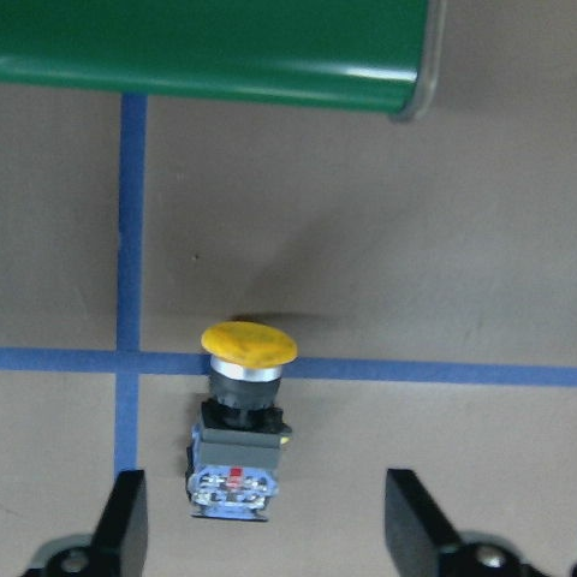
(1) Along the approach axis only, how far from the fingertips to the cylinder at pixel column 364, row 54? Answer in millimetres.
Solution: 11
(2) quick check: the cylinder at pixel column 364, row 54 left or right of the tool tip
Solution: right
